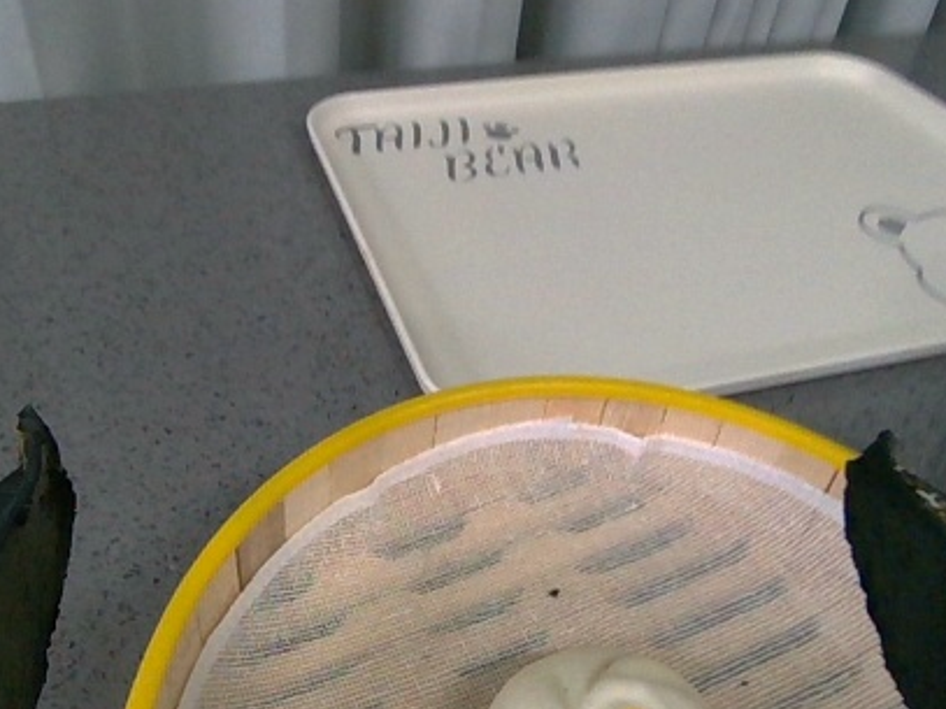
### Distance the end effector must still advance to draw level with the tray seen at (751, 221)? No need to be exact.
35cm.

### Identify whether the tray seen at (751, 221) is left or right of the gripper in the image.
Right for the tray seen at (751, 221).

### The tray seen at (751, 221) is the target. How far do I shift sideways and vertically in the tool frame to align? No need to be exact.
Move 19cm right and 14cm down.

